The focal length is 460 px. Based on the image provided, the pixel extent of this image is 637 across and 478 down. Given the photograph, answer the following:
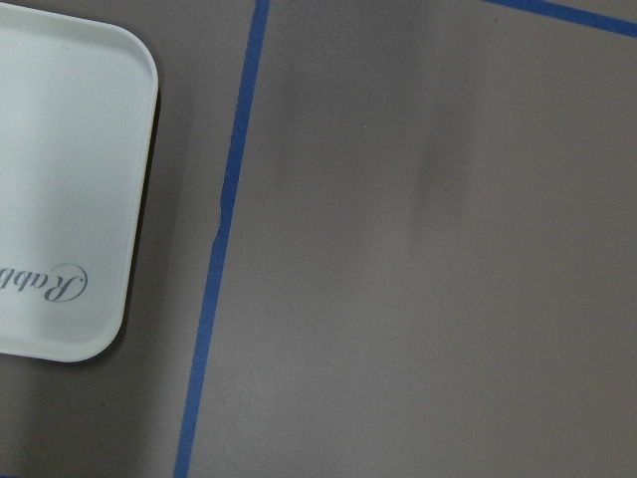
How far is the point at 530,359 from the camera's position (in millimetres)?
348

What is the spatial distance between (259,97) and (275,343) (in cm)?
17.4

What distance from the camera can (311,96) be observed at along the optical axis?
1.051ft

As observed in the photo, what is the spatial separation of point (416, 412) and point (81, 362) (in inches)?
9.60

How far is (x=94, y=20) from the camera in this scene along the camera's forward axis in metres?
0.305

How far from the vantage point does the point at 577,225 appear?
343 millimetres

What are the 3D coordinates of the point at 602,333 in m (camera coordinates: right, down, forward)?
(0.218, 0.073, 0.351)

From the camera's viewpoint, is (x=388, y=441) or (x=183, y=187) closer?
(x=183, y=187)

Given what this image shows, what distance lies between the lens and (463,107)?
0.329m

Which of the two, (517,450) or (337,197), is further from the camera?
(517,450)

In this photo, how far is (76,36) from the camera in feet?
0.987

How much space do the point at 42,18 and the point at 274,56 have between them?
0.496 feet

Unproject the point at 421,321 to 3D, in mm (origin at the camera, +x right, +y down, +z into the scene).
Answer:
(76, 62, 339)

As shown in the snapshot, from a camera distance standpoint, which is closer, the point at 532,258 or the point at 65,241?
the point at 65,241

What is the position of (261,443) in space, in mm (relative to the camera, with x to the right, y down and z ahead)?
(-42, 151, 335)

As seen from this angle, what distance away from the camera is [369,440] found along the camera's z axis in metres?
0.342

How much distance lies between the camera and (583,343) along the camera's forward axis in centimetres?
35.0

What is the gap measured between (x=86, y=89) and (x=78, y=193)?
7.0 centimetres

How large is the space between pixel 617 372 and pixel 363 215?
0.235 metres

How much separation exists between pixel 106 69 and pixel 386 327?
0.263m

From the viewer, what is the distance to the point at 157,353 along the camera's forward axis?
1.065 ft
